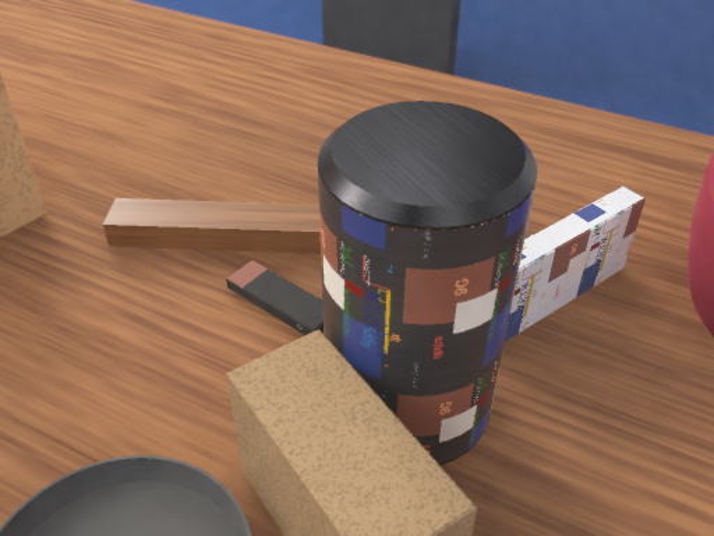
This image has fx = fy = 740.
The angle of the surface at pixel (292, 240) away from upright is 0°.
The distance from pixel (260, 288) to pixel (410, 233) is 15.5 centimetres.
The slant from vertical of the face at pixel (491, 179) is 90°.
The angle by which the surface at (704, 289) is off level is 77°.
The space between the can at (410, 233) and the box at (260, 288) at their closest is 1.9 centimetres.
